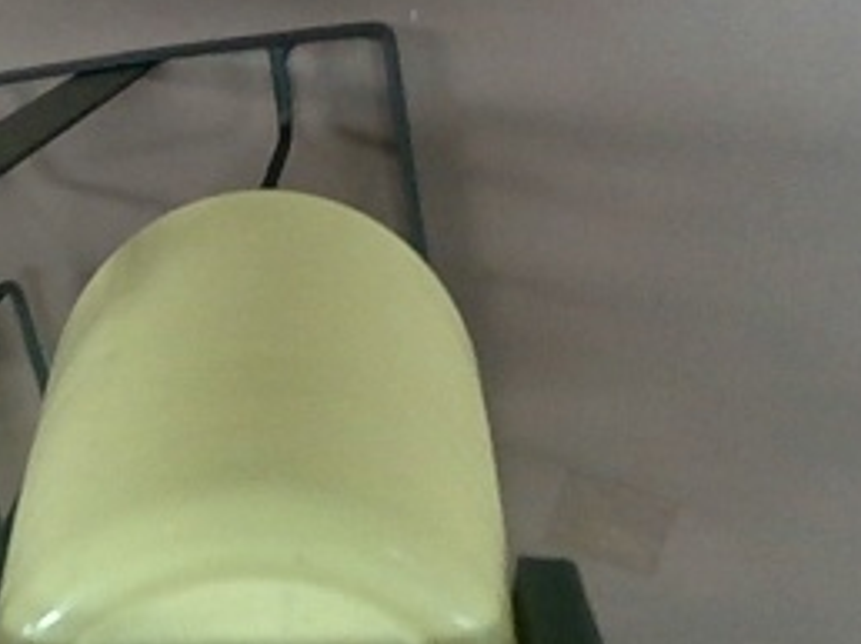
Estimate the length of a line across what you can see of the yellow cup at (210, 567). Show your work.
Real size ≈ 5.4 cm
Edge pixels: (8, 567), (505, 567)
Apparent size = 505 - 8 = 497 px
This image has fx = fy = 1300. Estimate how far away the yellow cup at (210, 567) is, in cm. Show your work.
Depth = focal length * real size / apparent size = 1300 * 5.4 / 497 = 14.1 cm
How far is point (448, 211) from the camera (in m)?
0.313
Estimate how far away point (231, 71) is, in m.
0.311
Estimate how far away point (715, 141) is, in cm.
30.0
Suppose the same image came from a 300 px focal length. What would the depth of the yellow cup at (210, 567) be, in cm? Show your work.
Depth = focal length * real size / apparent size = 300 * 5.4 / 497 = 3.3 cm
